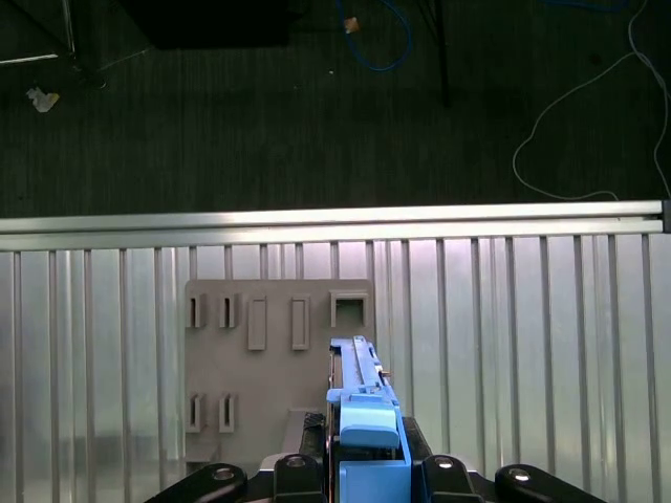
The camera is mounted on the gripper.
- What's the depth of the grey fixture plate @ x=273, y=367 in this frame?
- Maybe 45.3 centimetres.
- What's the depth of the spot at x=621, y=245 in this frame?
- Maybe 47.4 centimetres.
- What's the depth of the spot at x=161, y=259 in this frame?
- Maybe 46.3 centimetres.
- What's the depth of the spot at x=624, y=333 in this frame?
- Maybe 47.3 centimetres.
